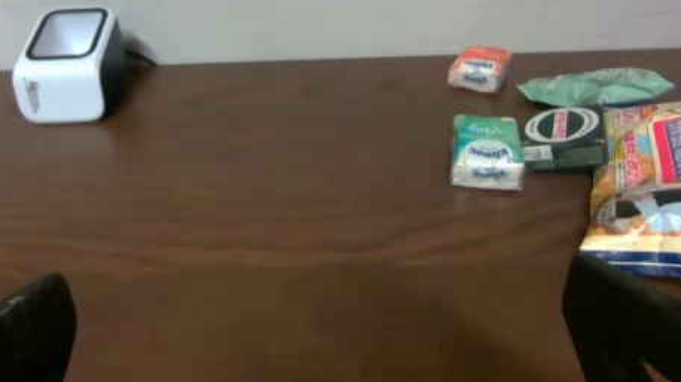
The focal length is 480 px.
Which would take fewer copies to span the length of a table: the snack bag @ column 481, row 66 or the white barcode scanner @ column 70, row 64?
The white barcode scanner
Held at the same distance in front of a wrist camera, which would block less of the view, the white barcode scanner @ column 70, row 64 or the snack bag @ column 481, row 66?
The snack bag
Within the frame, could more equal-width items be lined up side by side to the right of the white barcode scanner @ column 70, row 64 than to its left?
Yes
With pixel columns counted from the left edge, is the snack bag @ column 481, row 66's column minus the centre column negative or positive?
Positive
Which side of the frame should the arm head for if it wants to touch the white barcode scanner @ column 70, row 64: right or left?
Left
